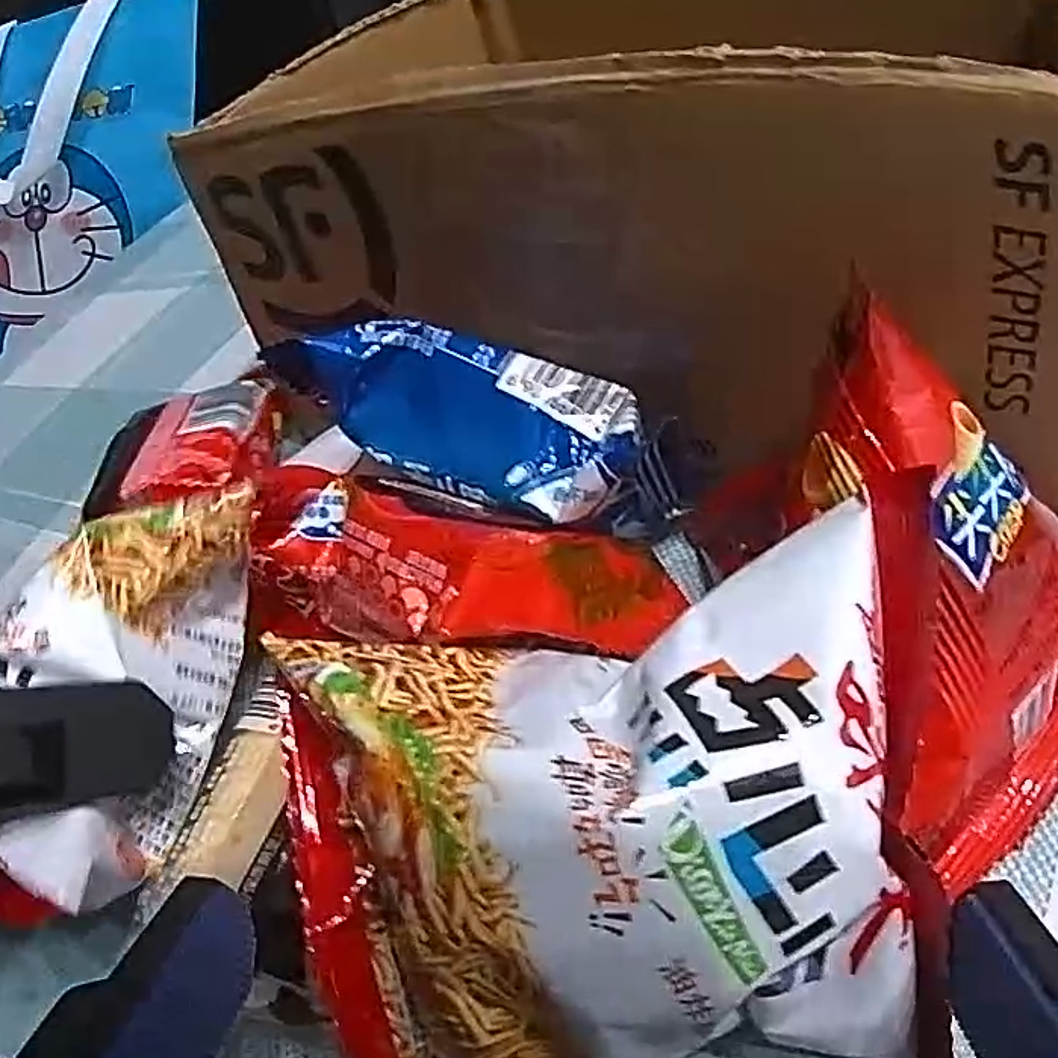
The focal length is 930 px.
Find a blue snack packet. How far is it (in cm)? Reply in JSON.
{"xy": [497, 427], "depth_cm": 17.5}
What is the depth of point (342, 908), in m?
0.134
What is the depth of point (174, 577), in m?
0.155
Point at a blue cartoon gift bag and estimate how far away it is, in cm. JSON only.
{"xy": [68, 106], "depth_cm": 48.5}
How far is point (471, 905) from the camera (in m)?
0.121
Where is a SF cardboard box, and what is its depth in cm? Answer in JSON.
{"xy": [641, 161], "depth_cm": 16.1}
